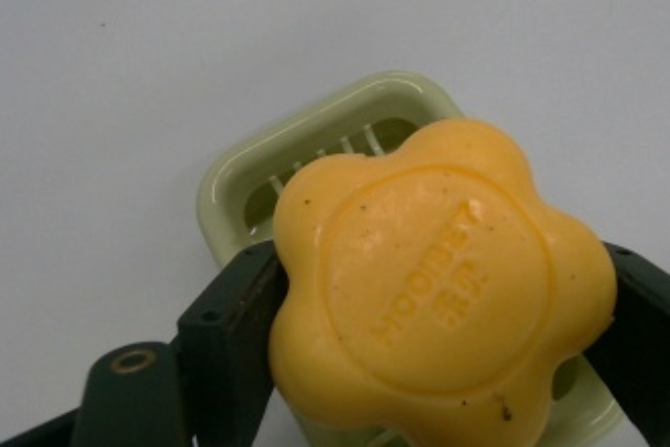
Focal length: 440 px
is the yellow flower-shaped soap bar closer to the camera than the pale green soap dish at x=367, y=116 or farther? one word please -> Closer.
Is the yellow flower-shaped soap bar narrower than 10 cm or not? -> Yes.
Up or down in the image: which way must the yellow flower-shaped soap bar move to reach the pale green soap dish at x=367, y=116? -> Up.
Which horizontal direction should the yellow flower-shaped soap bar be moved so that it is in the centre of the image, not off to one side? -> Left.
